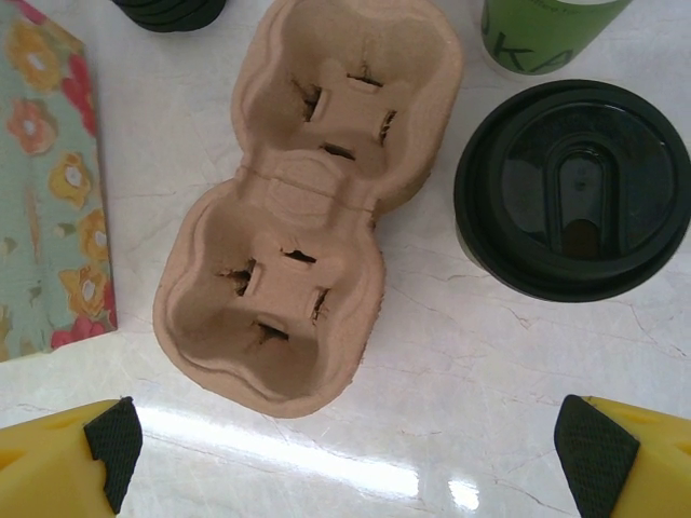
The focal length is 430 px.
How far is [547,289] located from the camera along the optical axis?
164mm

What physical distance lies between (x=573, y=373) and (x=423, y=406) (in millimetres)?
96

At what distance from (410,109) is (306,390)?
0.14 metres

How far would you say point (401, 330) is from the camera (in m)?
0.28

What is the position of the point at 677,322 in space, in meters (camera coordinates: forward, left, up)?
(0.258, -0.207, -0.038)

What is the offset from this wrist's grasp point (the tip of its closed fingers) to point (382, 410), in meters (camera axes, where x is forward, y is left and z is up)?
(0.185, -0.026, -0.063)

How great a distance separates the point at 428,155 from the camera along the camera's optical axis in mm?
197

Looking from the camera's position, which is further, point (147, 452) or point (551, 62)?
point (147, 452)

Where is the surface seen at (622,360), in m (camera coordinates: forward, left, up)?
(0.261, -0.175, -0.062)

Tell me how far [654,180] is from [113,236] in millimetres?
322

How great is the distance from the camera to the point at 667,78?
0.27 m

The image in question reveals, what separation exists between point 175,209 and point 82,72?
0.369 feet

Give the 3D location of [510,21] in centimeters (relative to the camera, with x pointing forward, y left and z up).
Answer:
(22.3, -9.0, 12.7)

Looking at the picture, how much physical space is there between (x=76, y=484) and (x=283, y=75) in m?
0.20

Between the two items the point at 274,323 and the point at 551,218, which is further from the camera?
the point at 274,323

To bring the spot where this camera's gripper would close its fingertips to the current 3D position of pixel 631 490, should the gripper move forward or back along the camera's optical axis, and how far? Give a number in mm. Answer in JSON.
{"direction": "back", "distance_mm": 23}

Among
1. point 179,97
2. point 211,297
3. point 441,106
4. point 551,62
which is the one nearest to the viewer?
point 441,106

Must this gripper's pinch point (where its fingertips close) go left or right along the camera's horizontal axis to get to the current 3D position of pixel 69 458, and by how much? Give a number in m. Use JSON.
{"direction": "left", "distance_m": 0.047}

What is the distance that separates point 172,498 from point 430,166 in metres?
0.28

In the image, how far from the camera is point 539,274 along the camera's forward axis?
159 millimetres

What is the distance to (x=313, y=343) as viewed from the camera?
9.26 inches

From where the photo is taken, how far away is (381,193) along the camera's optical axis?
0.656ft

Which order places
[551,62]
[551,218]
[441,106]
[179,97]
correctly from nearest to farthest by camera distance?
[551,218], [441,106], [551,62], [179,97]

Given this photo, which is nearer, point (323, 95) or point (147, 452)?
point (323, 95)

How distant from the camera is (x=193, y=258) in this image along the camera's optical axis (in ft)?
0.69

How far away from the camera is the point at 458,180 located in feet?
0.57

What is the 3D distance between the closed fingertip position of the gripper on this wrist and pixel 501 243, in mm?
100
